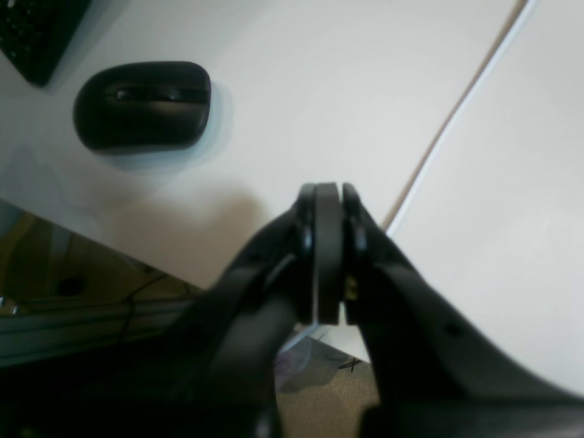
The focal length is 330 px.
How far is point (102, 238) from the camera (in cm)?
25.2
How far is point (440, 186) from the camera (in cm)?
17.7
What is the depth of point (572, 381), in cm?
14.7
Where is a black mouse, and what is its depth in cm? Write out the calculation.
Pixel: (141, 110)
Opposite edges: (139, 63), (146, 151)
Apparent span = √((146 − 139)² + (151 − 63)²) = 88 px
Real span ≈ 6.1 cm
Depth = focal length × real span ÷ apparent span = 330 × 6.1 ÷ 88 = 22.9 cm
